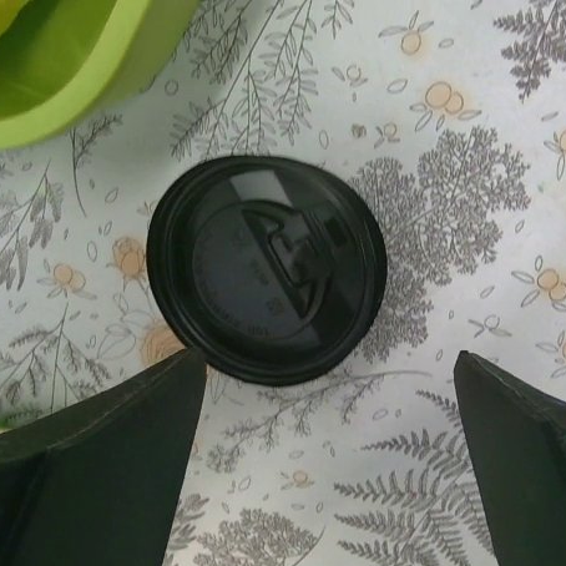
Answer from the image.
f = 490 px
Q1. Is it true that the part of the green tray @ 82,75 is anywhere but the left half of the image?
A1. no

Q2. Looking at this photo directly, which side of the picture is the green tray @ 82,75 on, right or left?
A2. left

